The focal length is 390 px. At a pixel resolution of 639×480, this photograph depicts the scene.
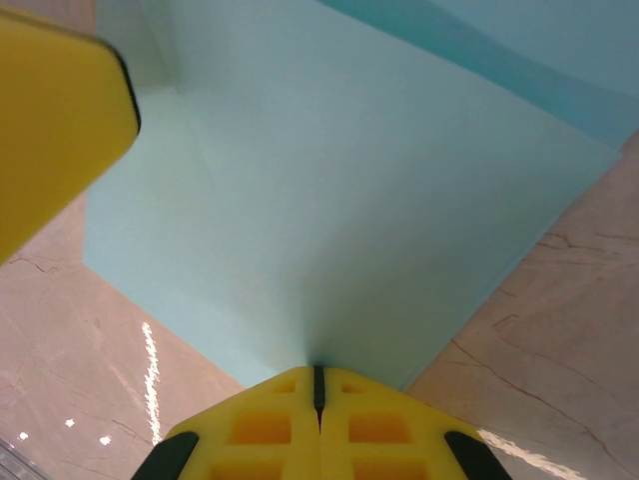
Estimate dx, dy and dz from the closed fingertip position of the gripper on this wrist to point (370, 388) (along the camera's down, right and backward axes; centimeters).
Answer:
(-0.6, 1.0, 1.5)

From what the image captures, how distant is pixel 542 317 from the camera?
0.065 m

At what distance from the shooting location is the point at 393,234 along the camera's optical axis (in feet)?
0.229

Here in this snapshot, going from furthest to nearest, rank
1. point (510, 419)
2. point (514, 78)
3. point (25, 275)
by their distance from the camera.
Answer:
point (25, 275), point (510, 419), point (514, 78)

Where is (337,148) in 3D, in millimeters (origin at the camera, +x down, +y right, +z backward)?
(-16, 4, -68)

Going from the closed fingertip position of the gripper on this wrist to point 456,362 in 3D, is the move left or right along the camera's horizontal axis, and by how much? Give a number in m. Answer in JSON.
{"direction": "right", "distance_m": 0.026}

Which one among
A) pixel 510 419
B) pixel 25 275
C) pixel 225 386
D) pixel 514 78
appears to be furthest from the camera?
pixel 25 275

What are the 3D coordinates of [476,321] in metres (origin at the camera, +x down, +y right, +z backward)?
(0.014, 0.029, -0.070)

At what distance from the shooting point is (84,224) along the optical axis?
11.1 centimetres

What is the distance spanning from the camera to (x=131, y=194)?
3.82 inches

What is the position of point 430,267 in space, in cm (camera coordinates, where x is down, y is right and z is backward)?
(0.5, 2.0, -6.9)

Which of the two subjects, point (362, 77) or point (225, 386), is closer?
point (362, 77)

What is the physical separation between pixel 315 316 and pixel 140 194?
5.2 cm

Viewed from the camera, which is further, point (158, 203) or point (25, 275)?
point (25, 275)

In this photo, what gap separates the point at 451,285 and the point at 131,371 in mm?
113

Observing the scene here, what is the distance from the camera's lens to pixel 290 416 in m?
0.069

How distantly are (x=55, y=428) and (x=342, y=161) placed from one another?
0.660 feet

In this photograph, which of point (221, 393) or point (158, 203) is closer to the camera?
point (158, 203)

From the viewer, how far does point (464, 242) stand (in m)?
0.065

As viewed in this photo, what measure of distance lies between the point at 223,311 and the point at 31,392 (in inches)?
5.75

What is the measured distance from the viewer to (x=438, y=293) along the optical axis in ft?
0.232

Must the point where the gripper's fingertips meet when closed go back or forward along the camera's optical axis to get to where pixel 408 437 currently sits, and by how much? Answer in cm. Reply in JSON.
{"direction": "back", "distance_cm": 2.8}

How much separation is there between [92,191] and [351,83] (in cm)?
7.8

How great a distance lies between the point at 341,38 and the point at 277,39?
0.46 inches

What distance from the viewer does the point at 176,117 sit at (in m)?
0.081

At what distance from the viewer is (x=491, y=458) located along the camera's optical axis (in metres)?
0.057

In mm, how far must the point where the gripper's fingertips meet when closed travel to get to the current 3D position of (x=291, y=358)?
10
